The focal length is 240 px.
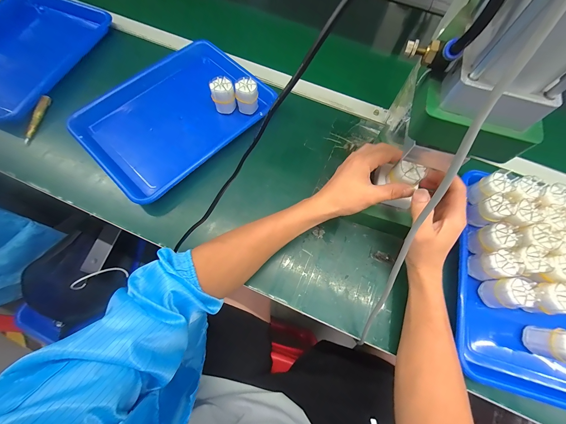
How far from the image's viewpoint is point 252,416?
0.410 meters

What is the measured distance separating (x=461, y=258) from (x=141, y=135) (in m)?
0.610

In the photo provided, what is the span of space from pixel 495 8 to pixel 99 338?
1.340 feet

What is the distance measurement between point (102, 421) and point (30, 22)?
0.915 metres

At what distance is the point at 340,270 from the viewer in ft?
1.282

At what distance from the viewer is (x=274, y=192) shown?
0.436 m

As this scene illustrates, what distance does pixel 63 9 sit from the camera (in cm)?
65.7

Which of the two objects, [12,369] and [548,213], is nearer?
[12,369]

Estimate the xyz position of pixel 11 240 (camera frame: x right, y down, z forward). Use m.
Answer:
(-0.717, 0.074, 0.643)

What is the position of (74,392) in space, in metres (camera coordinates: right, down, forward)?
(-0.174, 0.150, 0.203)

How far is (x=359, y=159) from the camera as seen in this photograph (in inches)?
13.10

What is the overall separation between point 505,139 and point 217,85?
1.371 ft

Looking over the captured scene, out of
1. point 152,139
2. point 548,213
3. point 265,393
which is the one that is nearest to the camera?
point 548,213

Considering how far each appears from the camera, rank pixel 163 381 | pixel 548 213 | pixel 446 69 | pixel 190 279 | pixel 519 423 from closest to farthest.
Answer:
pixel 446 69
pixel 163 381
pixel 190 279
pixel 548 213
pixel 519 423

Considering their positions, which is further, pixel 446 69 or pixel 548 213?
pixel 548 213

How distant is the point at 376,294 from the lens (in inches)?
15.02

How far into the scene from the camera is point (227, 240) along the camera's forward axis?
32.9cm

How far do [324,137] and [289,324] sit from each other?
2.511 ft

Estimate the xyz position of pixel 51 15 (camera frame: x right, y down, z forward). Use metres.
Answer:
(-0.601, -0.512, 0.633)

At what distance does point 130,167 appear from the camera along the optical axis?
0.447 m

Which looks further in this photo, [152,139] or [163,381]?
[152,139]

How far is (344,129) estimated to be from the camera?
491 millimetres

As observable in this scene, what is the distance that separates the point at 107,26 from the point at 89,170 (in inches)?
13.97
